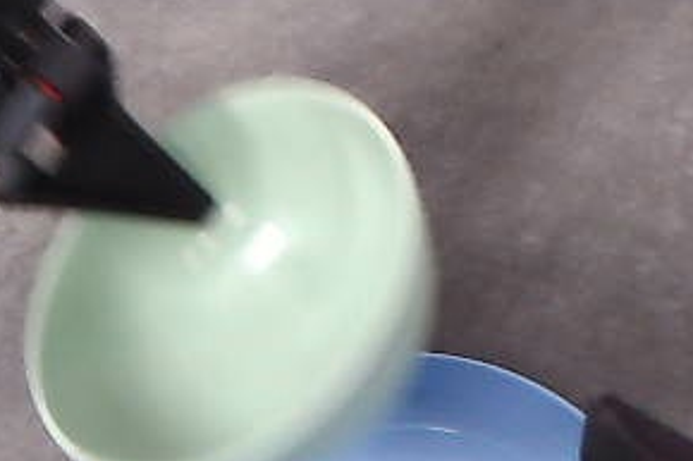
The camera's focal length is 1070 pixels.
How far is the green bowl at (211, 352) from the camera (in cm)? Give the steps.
Actual size ≈ 14.2 cm
Opposite edges: (31, 390), (416, 198)
Size in the image = √((416 - 31)² + (390 - 198)²) = 430 px
Depth = focal length · actual size / size in the image = 1070 · 14.2 / 430 = 35.3 cm
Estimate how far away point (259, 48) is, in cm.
63.4
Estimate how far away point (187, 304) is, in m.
0.40
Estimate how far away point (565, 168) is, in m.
0.49
